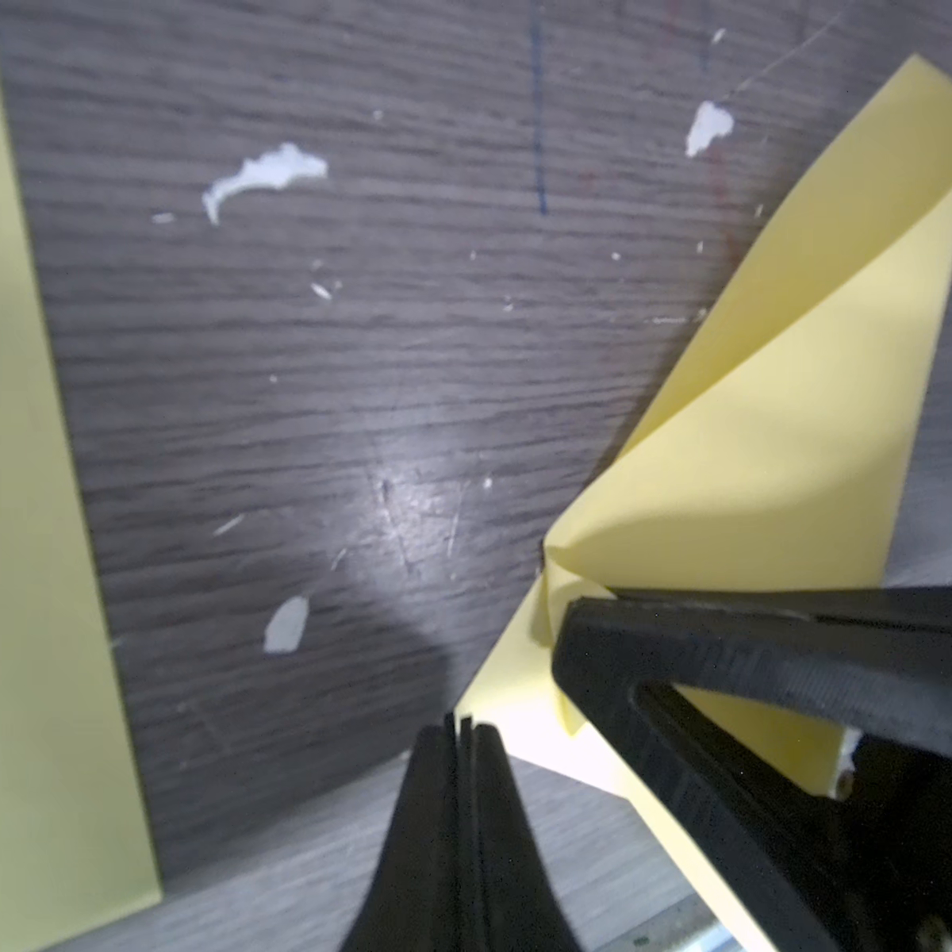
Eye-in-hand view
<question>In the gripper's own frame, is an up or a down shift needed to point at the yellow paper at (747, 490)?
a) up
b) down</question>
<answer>a</answer>
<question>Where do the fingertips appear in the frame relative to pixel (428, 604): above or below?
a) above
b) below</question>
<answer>b</answer>
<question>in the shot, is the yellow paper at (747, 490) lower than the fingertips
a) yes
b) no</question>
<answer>b</answer>
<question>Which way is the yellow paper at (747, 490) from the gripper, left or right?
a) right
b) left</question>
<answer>a</answer>
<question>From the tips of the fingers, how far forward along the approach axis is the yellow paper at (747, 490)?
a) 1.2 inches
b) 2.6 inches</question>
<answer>a</answer>
